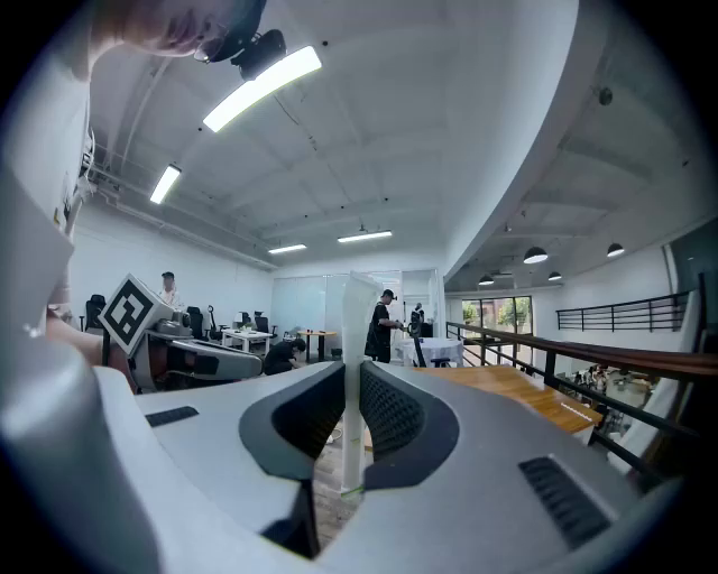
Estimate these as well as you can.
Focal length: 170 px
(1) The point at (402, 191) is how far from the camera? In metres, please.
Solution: 3.27
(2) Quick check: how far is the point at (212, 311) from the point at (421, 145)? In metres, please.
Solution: 5.79
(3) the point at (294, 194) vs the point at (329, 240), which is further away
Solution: point at (329, 240)
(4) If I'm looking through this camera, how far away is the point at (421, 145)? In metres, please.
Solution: 2.17
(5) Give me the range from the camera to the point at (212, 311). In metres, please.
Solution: 3.58
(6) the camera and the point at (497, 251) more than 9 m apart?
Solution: No.
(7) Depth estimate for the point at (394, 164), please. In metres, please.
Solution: 2.62
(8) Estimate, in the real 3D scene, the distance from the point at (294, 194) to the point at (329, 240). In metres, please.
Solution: 2.05
